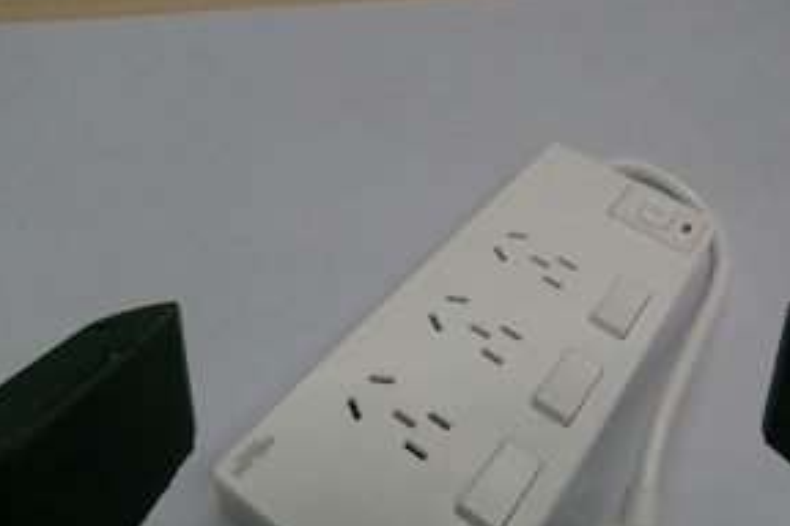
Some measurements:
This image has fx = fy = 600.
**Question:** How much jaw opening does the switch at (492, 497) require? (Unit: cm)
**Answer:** 1.3 cm.

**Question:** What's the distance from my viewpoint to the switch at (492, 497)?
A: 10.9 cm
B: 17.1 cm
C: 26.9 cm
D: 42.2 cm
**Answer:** B: 17.1 cm

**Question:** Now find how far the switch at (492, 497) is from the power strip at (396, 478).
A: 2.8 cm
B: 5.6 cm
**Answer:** A: 2.8 cm

